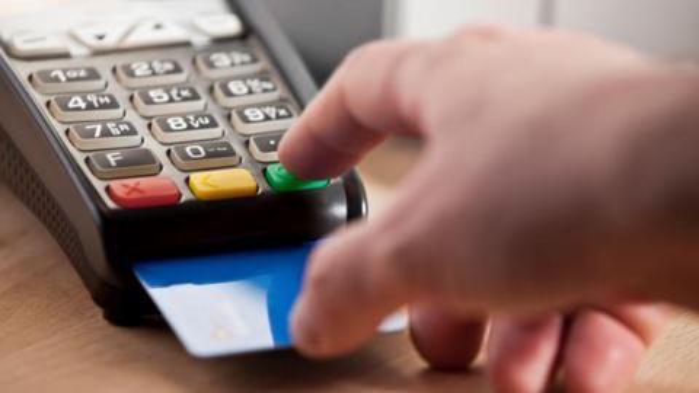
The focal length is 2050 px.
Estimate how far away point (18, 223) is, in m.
0.510
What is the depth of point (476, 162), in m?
0.340
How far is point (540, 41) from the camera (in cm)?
36.0
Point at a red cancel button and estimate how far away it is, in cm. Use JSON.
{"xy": [143, 192], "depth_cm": 44.3}
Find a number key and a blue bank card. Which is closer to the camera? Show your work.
Number key: at (86, 108), depth ≈ 47.5 cm
Blue bank card: at (230, 299), depth ≈ 42.6 cm
Comparison: 42.6 < 47.5
Answer: blue bank card
